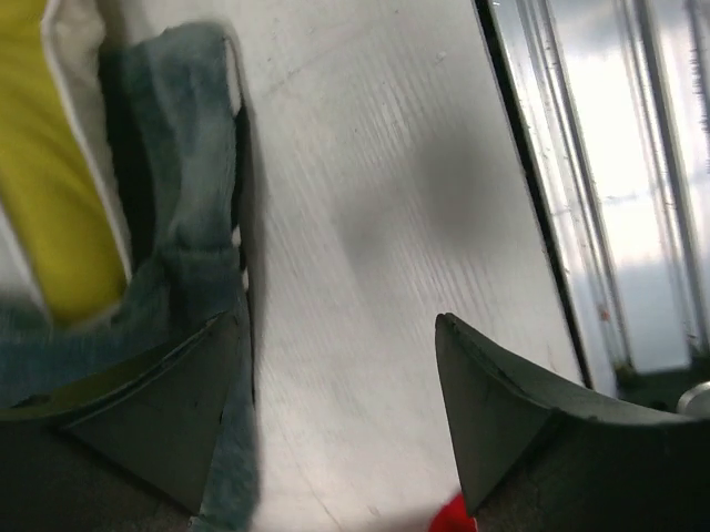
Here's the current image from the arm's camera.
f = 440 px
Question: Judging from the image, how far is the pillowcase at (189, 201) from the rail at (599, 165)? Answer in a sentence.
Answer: A straight line from the pillowcase at (189, 201) to the rail at (599, 165) would be 18.2 centimetres long.

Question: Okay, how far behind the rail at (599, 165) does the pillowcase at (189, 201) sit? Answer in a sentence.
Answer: The pillowcase at (189, 201) sits deeper in the scene than the rail at (599, 165), by 4.0 centimetres.

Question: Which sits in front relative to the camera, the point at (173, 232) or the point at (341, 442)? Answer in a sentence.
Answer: Of the point at (173, 232) and the point at (341, 442), the lower depth value goes to the point at (173, 232).

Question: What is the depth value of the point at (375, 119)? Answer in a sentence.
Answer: The distance between the lens and the point at (375, 119) is 19.2 centimetres.

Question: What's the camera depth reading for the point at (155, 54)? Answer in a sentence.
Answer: The depth of the point at (155, 54) is 21.0 centimetres.

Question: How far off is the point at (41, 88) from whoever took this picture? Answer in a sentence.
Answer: The point at (41, 88) is at a depth of 17.9 centimetres.

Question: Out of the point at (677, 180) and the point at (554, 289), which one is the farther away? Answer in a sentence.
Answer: Measured from the camera, the farther of the point at (677, 180) and the point at (554, 289) is the point at (554, 289).

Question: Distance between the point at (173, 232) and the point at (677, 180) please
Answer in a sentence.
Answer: A straight line from the point at (173, 232) to the point at (677, 180) would be 21.8 centimetres long.

